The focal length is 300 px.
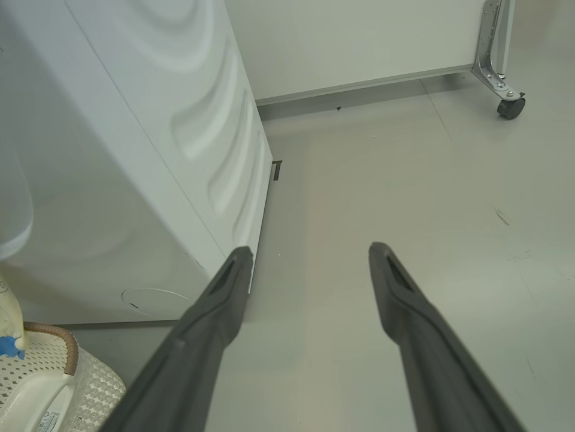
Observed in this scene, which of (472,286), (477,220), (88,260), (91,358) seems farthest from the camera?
(477,220)

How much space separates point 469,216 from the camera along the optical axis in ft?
1.773

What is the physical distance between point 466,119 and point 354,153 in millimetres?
321

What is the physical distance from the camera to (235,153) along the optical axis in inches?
20.29

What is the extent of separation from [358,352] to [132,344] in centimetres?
38.0

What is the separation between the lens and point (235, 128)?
52.6cm

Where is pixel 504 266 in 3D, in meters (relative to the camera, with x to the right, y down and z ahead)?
(0.366, 0.085, 0.460)

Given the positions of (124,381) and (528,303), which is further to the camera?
(124,381)

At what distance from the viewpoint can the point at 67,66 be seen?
0.218 meters

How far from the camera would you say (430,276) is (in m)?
0.478

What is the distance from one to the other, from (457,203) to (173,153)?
52.8cm

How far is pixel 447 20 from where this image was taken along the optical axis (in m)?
0.693

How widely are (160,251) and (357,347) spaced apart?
0.303 meters

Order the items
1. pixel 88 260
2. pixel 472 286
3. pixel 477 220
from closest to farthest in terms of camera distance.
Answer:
pixel 88 260 < pixel 472 286 < pixel 477 220

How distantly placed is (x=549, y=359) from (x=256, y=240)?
49.1cm

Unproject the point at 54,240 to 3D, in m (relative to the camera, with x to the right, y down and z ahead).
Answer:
(-0.262, 0.028, 0.349)

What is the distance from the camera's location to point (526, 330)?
38.9 cm

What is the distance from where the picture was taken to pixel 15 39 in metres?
0.188

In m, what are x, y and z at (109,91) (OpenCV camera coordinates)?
(-0.148, -0.104, 0.254)

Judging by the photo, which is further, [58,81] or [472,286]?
[472,286]

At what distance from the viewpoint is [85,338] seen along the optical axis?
549mm

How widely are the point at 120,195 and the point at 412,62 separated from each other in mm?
803

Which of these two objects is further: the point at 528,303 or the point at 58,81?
the point at 528,303
